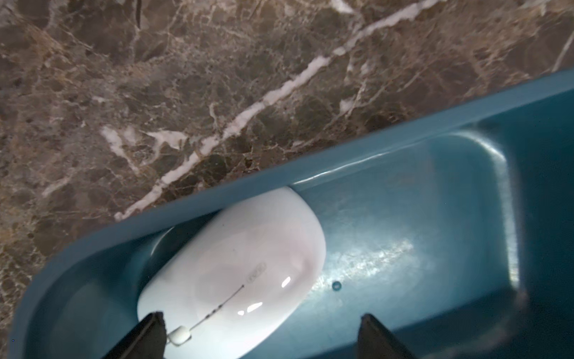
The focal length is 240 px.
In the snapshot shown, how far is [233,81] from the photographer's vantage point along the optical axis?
124 mm

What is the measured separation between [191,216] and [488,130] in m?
0.156

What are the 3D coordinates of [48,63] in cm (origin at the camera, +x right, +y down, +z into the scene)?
(-12.0, -5.5, 10.8)

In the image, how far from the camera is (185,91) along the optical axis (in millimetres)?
121

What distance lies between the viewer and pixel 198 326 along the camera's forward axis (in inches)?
4.11

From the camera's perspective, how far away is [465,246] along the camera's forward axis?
156 millimetres

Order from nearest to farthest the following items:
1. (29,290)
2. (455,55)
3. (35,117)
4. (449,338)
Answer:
(29,290)
(35,117)
(455,55)
(449,338)

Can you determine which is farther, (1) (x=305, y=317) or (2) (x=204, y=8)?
(1) (x=305, y=317)

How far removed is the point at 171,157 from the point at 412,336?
18.2cm

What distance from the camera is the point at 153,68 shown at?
117 mm

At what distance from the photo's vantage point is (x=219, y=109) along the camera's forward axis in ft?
0.409

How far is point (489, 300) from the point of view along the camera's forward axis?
0.165 meters

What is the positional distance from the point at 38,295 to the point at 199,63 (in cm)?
11.0

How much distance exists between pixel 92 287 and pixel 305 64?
13.9 centimetres

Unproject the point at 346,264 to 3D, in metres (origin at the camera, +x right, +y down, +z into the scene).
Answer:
(0.034, 0.048, 0.145)

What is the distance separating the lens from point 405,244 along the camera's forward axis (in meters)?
0.150

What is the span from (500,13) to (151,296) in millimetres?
225

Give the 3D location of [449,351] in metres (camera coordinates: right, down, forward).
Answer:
(0.104, 0.105, 0.163)

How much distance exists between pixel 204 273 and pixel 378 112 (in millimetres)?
120

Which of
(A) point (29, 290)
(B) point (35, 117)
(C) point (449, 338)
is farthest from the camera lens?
(C) point (449, 338)

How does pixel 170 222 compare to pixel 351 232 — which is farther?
pixel 351 232

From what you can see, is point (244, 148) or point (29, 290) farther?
point (244, 148)

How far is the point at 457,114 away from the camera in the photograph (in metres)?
0.072
